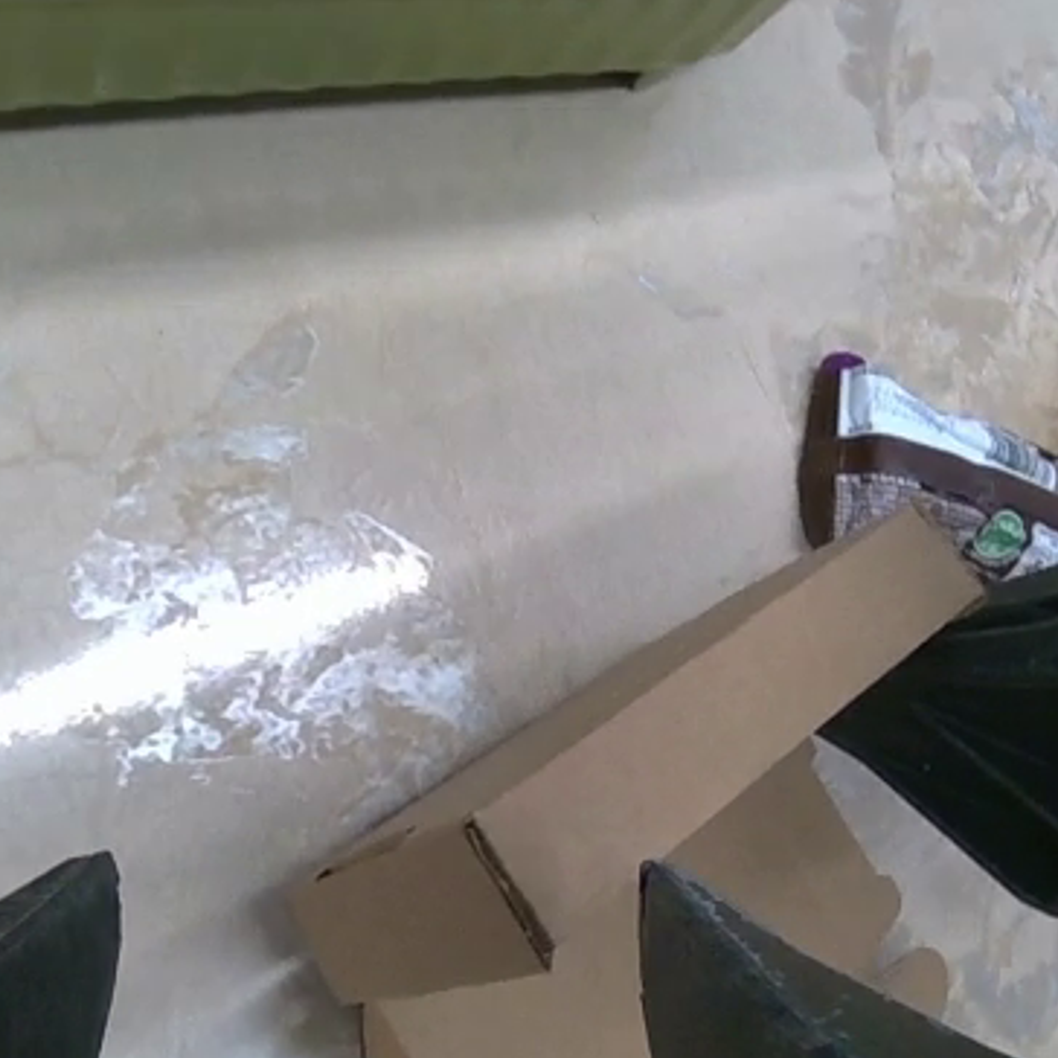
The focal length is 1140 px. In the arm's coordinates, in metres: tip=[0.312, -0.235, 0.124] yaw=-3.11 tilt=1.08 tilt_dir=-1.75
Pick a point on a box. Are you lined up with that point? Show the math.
Box: pixel (481, 919)
Where the gripper would land if it went straight down: (203, 901)
Error right in the image ≈ 0.026 m
Error up in the image ≈ -0.004 m
Image right, in the arm's axes = (cos(yaw), sin(yaw)) = (cos(-3.11), sin(-3.11)) = (-1.000, -0.032)
Image up, in the arm's axes = (-sin(yaw), cos(yaw)) = (0.032, -1.000)
Move = error right × image right + error up × image up = 0.026 × (-1.000, -0.032) + (-0.004) × (0.032, -1.000) = (-0.026, 0.003) m
New position = tip + move = (0.312, -0.235) + (-0.026, 0.003) = (0.286, -0.232) m
Length of the move = √((-0.026)² + 0.003²) = 0.026 m
Lined up (within 0.02 m)? 0.026 ≥ 0.02, so no
